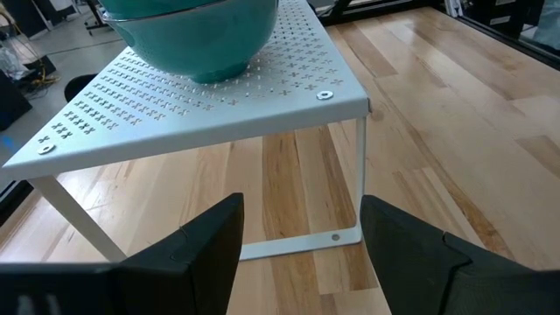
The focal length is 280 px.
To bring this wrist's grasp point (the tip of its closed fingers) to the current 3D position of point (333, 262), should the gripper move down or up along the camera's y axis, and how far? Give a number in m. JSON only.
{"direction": "down", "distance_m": 0.064}

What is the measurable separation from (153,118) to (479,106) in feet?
1.214

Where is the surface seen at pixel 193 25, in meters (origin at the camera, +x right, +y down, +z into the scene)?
(-0.047, -0.071, 0.148)

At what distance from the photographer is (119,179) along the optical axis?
365 millimetres

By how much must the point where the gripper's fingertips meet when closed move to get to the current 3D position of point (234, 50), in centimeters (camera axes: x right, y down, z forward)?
(-3.9, -8.5, 6.0)

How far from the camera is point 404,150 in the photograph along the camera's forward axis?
1.027ft

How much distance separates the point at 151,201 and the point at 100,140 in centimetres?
17.1

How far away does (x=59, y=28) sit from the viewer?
5.344 metres

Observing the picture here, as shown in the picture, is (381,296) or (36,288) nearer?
(36,288)

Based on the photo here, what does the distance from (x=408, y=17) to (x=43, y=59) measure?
450.5cm

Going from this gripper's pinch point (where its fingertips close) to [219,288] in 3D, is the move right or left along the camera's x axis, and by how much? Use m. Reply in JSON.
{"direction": "left", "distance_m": 0.027}

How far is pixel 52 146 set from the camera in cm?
17.2

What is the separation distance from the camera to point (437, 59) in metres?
0.458

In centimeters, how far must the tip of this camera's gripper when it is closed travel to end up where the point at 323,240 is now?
14.9

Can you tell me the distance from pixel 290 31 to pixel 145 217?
243 mm

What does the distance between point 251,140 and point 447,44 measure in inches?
15.62

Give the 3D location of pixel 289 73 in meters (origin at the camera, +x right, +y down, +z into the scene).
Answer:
(0.005, -0.059, 0.191)

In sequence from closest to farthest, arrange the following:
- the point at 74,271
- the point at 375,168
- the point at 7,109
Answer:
the point at 74,271 < the point at 375,168 < the point at 7,109

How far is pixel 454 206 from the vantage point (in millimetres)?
249

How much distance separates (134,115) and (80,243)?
19.4 centimetres

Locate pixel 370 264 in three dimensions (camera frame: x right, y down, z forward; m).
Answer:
(0.070, 0.083, 0.223)

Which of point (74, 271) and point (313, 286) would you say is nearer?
point (74, 271)

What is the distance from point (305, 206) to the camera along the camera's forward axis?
27.9 cm

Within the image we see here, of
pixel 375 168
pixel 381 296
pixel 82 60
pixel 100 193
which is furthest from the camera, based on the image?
pixel 82 60

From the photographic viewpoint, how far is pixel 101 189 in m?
0.355

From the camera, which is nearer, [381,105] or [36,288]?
[36,288]

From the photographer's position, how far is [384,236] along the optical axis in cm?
8.8
